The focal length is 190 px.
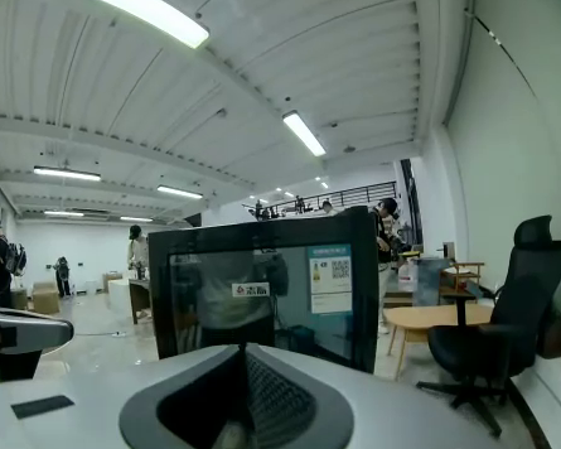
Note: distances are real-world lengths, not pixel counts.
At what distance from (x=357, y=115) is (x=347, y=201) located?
4025 mm

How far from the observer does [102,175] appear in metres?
2.93

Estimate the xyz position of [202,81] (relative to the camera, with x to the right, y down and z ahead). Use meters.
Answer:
(-0.776, -1.593, 1.752)

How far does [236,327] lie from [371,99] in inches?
118.35

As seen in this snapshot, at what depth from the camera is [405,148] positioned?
3.26 metres

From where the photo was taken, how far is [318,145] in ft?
9.06

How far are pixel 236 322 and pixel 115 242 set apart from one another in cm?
618.2

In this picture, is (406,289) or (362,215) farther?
(406,289)

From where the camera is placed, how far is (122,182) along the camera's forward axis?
11.290 ft

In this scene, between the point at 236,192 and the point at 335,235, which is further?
the point at 236,192

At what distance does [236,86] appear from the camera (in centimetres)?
172.4

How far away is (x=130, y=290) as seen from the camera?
222.9cm

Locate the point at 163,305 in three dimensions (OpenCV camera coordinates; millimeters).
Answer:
(-202, 139, 271)

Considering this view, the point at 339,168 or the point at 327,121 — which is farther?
the point at 339,168

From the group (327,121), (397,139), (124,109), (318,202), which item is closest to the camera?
(124,109)

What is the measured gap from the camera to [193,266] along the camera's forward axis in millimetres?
284

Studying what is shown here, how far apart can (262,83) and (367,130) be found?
1891 mm

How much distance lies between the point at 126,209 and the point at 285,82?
4.92 m

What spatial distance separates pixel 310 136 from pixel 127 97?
2313 mm

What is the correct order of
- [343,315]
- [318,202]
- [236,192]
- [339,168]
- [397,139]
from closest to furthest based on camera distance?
[343,315]
[397,139]
[339,168]
[236,192]
[318,202]

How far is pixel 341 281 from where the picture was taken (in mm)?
286

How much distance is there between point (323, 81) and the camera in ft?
6.59

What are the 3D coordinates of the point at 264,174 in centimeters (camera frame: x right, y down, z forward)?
(-36.3, -116.3, 441.6)
